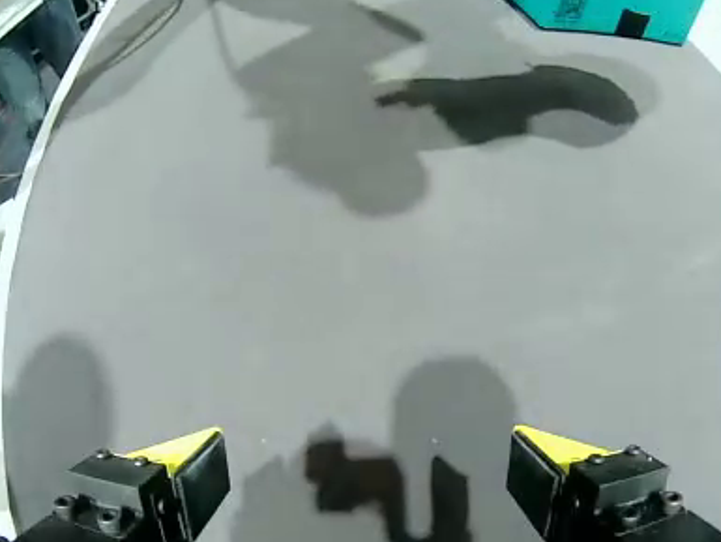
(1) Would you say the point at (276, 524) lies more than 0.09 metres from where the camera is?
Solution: Yes.
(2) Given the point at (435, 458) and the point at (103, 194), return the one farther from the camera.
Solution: The point at (103, 194).
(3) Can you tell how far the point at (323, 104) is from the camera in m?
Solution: 0.327 metres.
